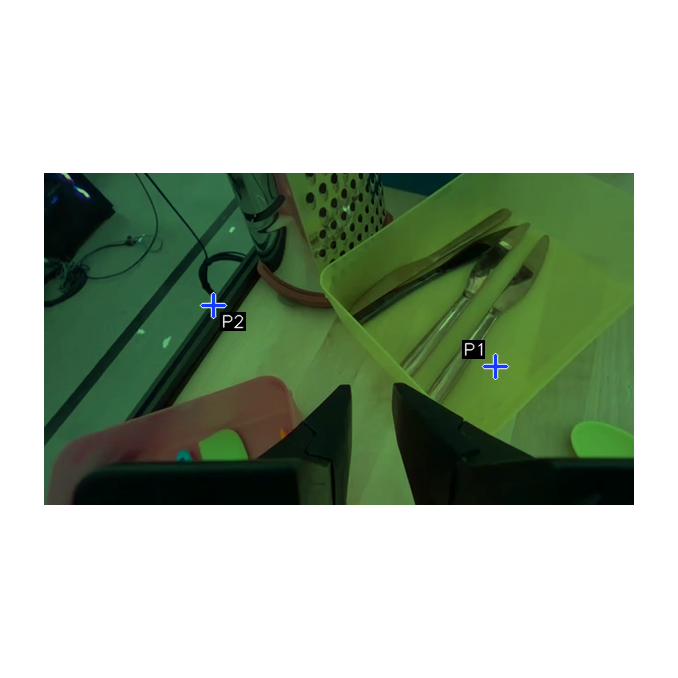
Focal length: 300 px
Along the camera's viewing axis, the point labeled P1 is 0.271 m out.
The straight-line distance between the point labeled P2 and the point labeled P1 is 0.297 m.
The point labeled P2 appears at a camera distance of 0.331 m.
